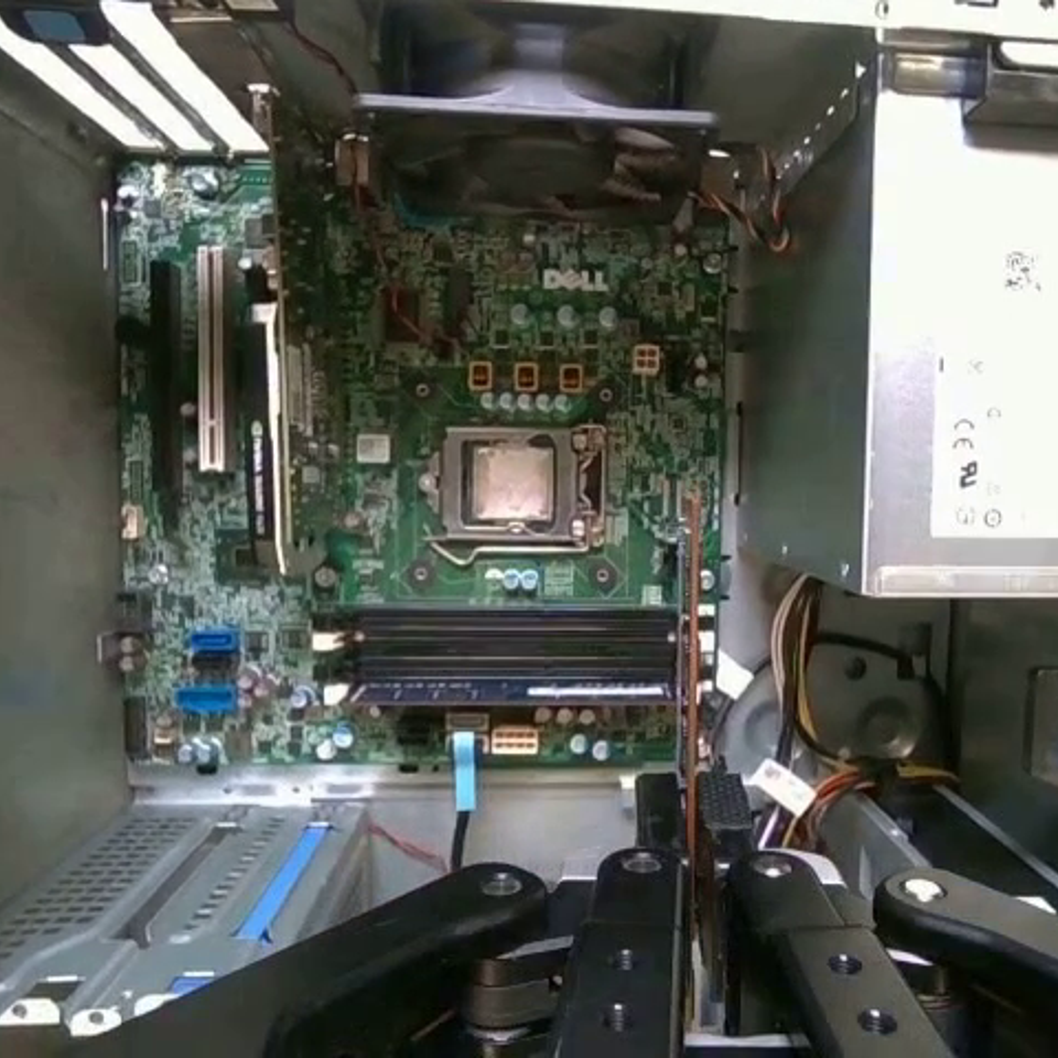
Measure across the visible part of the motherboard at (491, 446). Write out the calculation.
True size: about 24.4 cm
Opposite edges: (121, 442), (723, 449)
Apparent size = sqrt((723 - 121)^2 + (449 - 442)^2) = 602 px
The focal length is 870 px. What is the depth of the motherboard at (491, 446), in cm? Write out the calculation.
Depth = focal length * true size / apparent size = 870 * 24.4 / 602 = 35.3 cm
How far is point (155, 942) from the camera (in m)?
0.258
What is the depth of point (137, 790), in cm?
36.7
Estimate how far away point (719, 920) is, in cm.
12.1
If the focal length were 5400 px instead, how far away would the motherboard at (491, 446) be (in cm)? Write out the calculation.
Depth = focal length * true size / apparent size = 5400 * 24.4 / 602 = 218.9 cm
